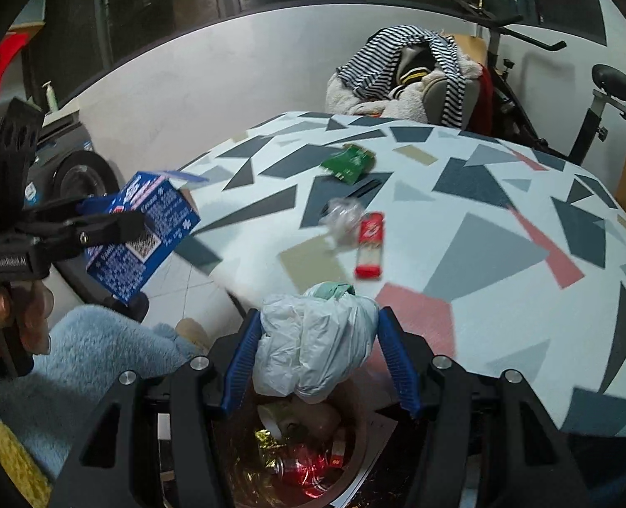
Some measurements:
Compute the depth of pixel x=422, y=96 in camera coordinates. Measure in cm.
Around 60.3 cm.
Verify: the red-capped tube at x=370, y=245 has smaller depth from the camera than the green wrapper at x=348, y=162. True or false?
True.
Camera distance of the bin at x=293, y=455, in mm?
Around 371 mm.
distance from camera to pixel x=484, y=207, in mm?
Around 251 mm.
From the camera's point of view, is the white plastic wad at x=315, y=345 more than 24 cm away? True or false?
False.
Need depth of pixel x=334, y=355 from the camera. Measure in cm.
Around 9.9 cm.
